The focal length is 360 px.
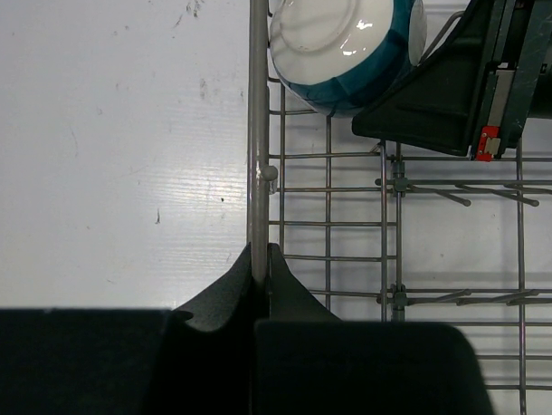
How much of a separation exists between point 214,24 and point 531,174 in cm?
34.1

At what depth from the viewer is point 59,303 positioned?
344mm

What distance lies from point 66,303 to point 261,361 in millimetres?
381

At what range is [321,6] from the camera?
22.4 cm

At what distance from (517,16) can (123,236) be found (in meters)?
0.343

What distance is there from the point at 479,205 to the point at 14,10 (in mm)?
500

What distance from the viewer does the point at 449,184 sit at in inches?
12.96

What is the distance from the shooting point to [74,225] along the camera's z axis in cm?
34.7

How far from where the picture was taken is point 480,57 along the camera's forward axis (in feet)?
0.620

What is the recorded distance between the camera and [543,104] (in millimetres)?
187

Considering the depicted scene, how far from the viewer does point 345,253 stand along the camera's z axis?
33.6 centimetres

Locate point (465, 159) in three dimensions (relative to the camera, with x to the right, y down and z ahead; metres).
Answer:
(0.180, -0.046, 0.332)

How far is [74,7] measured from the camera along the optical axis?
1.168 ft

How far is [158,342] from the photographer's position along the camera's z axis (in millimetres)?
33

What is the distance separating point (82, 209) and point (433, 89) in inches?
12.78

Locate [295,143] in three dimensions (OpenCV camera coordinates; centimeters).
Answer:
(1.9, -6.2, 34.2)

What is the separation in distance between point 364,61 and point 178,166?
0.202 m

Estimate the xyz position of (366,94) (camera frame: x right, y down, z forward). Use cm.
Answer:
(6.1, -7.6, 23.8)
